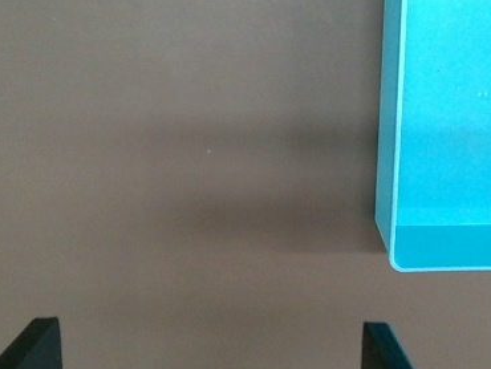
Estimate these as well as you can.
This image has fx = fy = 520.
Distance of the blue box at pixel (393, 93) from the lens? ~49.1 cm
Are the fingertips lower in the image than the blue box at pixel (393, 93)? yes
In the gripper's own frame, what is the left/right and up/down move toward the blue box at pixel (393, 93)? 15.1 cm to the right and 7.3 cm up
